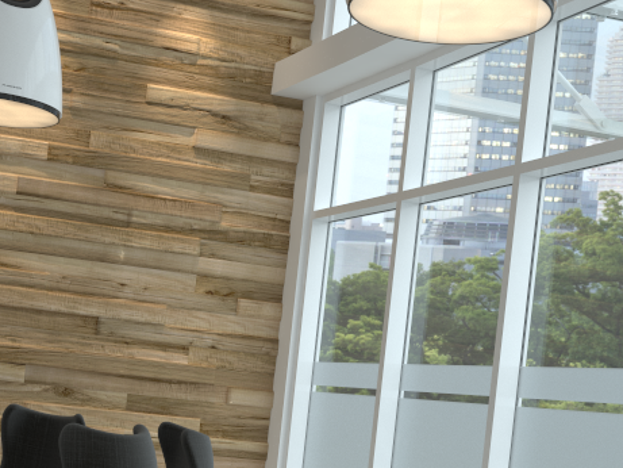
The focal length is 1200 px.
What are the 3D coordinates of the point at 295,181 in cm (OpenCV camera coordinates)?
(-16, -49, 1175)

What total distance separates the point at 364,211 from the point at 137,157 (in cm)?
217

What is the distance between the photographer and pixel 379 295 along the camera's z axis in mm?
10479

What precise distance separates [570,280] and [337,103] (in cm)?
399

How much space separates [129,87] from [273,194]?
5.54ft

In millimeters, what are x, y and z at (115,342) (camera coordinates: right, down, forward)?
(-1806, 988, 10973)

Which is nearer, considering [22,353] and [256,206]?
[22,353]

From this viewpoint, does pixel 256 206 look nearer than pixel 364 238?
No

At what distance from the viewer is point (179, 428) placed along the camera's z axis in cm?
845

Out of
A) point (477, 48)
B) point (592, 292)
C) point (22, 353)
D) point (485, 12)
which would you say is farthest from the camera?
point (22, 353)

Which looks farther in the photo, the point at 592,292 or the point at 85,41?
the point at 85,41

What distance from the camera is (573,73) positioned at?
861 cm

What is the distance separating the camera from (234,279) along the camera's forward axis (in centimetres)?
1145

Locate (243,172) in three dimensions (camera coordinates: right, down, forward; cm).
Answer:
(-65, -58, 1157)

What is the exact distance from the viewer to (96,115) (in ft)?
36.6

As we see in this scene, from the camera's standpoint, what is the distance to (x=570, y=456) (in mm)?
7867

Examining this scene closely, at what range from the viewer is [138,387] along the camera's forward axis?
11.0 meters

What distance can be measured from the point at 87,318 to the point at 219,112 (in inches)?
90.9

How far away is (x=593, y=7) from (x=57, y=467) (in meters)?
5.05

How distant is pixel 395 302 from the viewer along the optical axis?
998 cm

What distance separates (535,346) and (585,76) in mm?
1822

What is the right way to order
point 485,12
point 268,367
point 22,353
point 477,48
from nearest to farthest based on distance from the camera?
point 485,12, point 477,48, point 22,353, point 268,367

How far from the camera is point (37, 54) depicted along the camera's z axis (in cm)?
775
